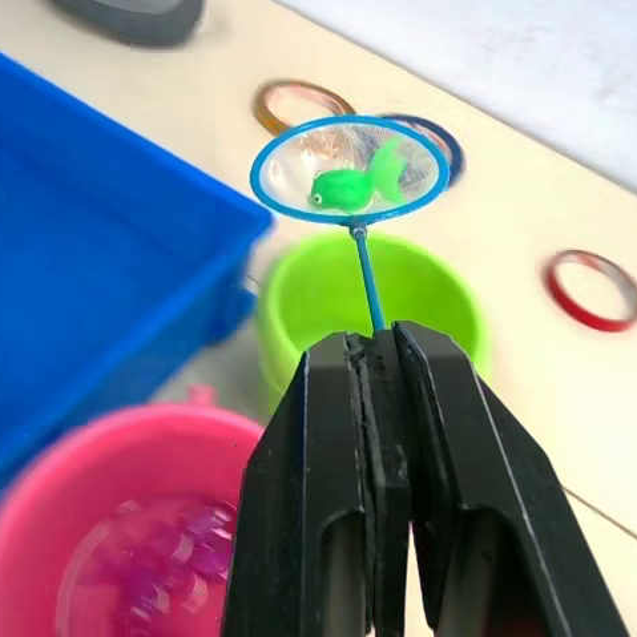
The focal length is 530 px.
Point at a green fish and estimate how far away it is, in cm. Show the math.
Location: (345, 189)
Edge pixels: (319, 208), (404, 168)
Size in pixels = √((404 − 319)² + (208 − 168)²) = 94 px
True size ≈ 3.6 cm
Depth = focal length × true size ÷ size in pixels = 530 × 3.6 ÷ 94 = 20.3 cm
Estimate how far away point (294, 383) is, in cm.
7.3
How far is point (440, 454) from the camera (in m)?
0.061
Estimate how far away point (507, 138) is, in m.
0.594
